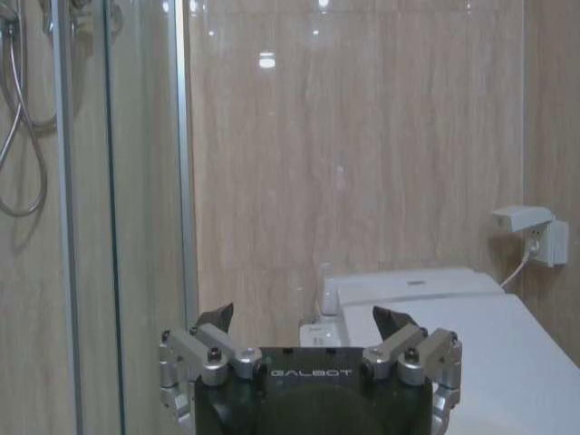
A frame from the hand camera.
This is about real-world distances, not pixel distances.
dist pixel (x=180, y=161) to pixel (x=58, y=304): 0.501 m.
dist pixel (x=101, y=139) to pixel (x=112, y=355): 0.274 m.
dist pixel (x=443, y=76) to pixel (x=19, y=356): 1.463 m.
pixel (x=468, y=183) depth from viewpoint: 0.938 m.
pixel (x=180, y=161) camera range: 0.860 m.
